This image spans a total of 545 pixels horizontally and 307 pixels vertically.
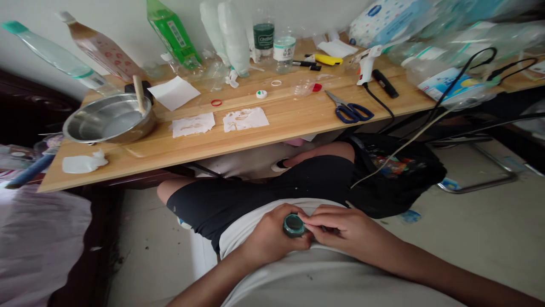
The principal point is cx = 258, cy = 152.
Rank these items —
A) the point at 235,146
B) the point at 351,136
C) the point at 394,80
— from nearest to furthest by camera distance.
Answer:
the point at 235,146
the point at 394,80
the point at 351,136

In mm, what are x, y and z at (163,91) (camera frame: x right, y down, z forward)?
(-286, -246, 408)

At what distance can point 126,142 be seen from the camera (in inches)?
12.70

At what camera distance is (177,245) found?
33.01 inches

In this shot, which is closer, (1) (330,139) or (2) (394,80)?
(2) (394,80)

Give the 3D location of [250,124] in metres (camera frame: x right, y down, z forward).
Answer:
(-0.021, -0.098, 0.350)

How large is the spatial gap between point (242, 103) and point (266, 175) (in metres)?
0.734

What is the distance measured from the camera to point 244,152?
1093 millimetres

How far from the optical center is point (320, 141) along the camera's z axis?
1.026 meters

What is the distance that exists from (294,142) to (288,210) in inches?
30.74

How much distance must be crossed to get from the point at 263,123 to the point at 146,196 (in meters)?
1.138

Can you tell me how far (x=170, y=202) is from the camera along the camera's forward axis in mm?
463

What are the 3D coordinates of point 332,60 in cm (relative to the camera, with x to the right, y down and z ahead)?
(23.6, -39.1, 43.2)

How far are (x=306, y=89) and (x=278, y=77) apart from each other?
12.5cm

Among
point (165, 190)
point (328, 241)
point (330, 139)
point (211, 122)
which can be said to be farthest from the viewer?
point (330, 139)

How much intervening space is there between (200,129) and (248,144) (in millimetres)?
142

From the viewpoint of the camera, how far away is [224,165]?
1.055 m

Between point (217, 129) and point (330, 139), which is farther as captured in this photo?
point (330, 139)

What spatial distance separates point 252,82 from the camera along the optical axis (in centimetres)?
44.2

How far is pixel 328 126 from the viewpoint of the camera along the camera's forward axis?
333 mm

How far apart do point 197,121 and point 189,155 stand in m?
0.130

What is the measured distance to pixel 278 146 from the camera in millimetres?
1068

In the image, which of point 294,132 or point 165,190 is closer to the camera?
point 294,132
